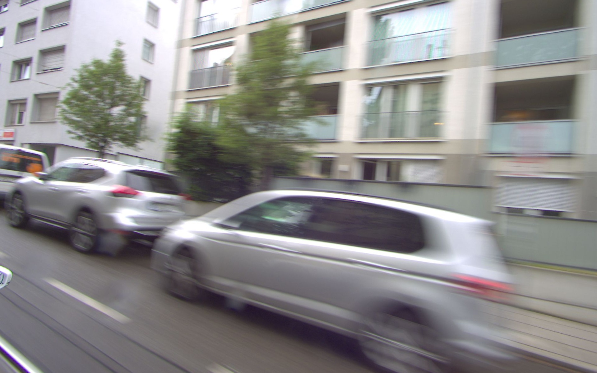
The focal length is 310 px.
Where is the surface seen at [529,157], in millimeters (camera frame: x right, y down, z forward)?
(3322, -526, 4432)

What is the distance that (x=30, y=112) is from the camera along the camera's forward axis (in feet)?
67.6

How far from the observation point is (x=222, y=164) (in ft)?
37.4

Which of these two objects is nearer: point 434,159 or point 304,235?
point 304,235

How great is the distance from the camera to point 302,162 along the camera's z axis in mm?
12011

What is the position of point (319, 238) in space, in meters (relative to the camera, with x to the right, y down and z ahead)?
(0.22, 0.46, 3.35)

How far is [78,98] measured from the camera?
43.8 ft

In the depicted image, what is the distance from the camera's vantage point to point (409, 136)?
11209 mm

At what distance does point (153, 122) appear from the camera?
24.5m

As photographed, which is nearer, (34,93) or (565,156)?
(565,156)

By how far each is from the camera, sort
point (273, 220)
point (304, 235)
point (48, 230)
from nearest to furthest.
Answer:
1. point (304, 235)
2. point (273, 220)
3. point (48, 230)

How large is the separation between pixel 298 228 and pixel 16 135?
2788 cm

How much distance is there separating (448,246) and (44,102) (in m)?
26.6

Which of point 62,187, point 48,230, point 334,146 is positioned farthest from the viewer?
point 334,146

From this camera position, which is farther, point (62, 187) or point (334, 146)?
point (334, 146)

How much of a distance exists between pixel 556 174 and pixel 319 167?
780 cm

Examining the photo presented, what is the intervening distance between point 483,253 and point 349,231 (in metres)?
1.24

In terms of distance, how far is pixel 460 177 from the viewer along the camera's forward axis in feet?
33.3

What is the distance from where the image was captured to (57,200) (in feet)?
20.0

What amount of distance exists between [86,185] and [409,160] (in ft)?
31.7

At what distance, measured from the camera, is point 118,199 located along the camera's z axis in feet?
17.7

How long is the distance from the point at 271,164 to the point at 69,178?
16.6 feet

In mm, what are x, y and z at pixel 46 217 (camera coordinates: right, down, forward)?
(-5167, 444, 6257)
